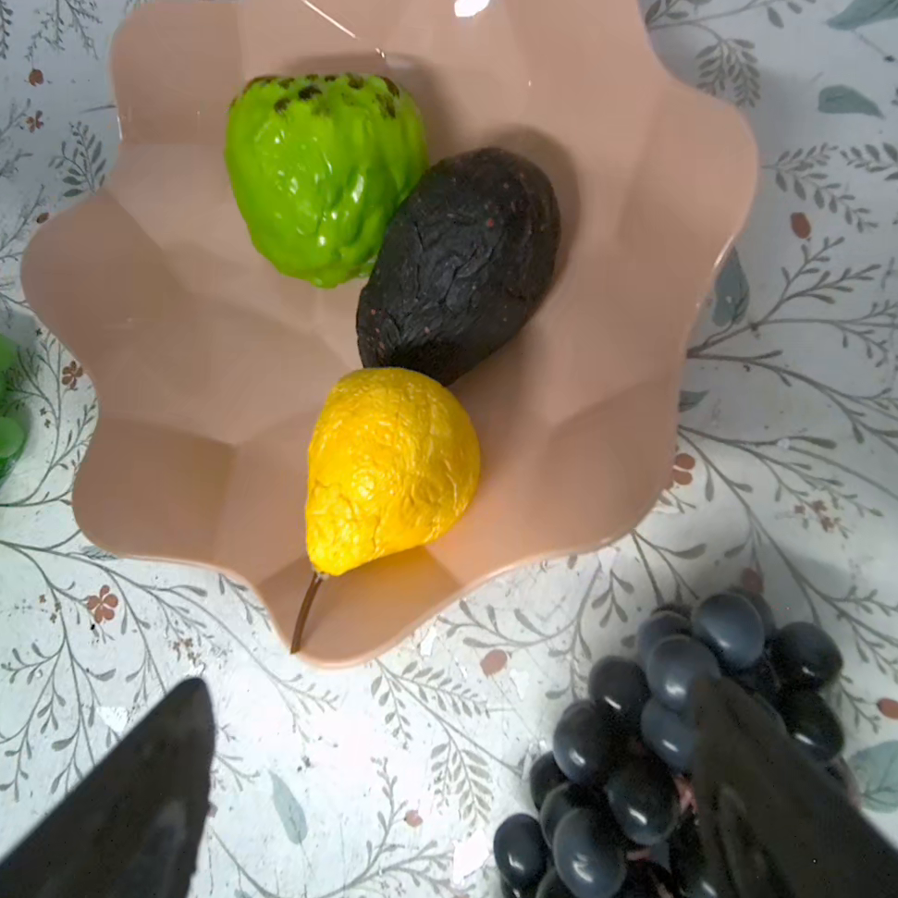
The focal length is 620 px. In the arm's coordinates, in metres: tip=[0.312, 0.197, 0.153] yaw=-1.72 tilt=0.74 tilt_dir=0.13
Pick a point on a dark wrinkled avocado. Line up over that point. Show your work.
Dark wrinkled avocado: at (461, 266)
Going straight down, the gripper lands at: (557, 607)
Gap right in the picture ≈ -0.021 m
Gap up in the picture ≈ 0.102 m
Picture right, in the arm's axes = (cos(yaw), sin(yaw)) = (cos(-1.72), sin(-1.72)) = (-0.149, -0.989)
Picture up, in the arm's axes = (-sin(yaw), cos(yaw)) = (0.989, -0.149)
Move = gap right * picture right + gap up * picture up = -0.021 * (-0.149, -0.989) + 0.102 * (0.989, -0.149) = (0.104, 0.006) m
New position = tip + move = (0.312, 0.197) + (0.104, 0.006) = (0.416, 0.203) m
Length of the move = sqrt(0.104^2 + 0.006^2) = 0.104 m
Lined up before the move (within 0.02 m)? 0.104 >= 0.02, so no
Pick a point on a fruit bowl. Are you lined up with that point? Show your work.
Fruit bowl: at (176, 358)
Going straight down, the gripper lands at: (557, 607)
Gap right in the picture ≈ -0.143 m
Gap up in the picture ≈ 0.087 m
Picture right, in the arm's axes = (cos(yaw), sin(yaw)) = (cos(-1.72), sin(-1.72)) = (-0.149, -0.989)
Picture up, in the arm's axes = (-sin(yaw), cos(yaw)) = (0.989, -0.149)
Move = gap right * picture right + gap up * picture up = -0.143 * (-0.149, -0.989) + 0.087 * (0.989, -0.149) = (0.107, 0.128) m
New position = tip + move = (0.312, 0.197) + (0.107, 0.128) = (0.419, 0.325) m
Length of the move = sqrt(0.107^2 + 0.128^2) = 0.167 m
Lined up (within 0.02 m)? 0.167 >= 0.02, so no
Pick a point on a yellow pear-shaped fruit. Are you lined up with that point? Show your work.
Yellow pear-shaped fruit: at (387, 471)
Going straight down, the gripper lands at: (557, 607)
Gap right in the picture ≈ -0.040 m
Gap up in the picture ≈ 0.040 m
Picture right, in the arm's axes = (cos(yaw), sin(yaw)) = (cos(-1.72), sin(-1.72)) = (-0.149, -0.989)
Picture up, in the arm's axes = (-sin(yaw), cos(yaw)) = (0.989, -0.149)
Move = gap right * picture right + gap up * picture up = -0.040 * (-0.149, -0.989) + 0.040 * (0.989, -0.149) = (0.046, 0.034) m
New position = tip + move = (0.312, 0.197) + (0.046, 0.034) = (0.358, 0.231) m
Length of the move = sqrt(0.046^2 + 0.034^2) = 0.057 m
Lined up (within 0.02 m)? 0.057 >= 0.02, so no
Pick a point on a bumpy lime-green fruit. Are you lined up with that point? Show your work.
Bumpy lime-green fruit: at (325, 180)
Going straight down, the gripper lands at: (557, 607)
Gap right in the picture ≈ -0.064 m
Gap up in the picture ≈ 0.130 m
Picture right, in the arm's axes = (cos(yaw), sin(yaw)) = (cos(-1.72), sin(-1.72)) = (-0.149, -0.989)
Picture up, in the arm's axes = (-sin(yaw), cos(yaw)) = (0.989, -0.149)
Move = gap right * picture right + gap up * picture up = -0.064 * (-0.149, -0.989) + 0.130 * (0.989, -0.149) = (0.138, 0.044) m
New position = tip + move = (0.312, 0.197) + (0.138, 0.044) = (0.450, 0.241) m
Length of the move = sqrt(0.138^2 + 0.044^2) = 0.145 m
Lined up (within 0.02 m)? 0.145 >= 0.02, so no
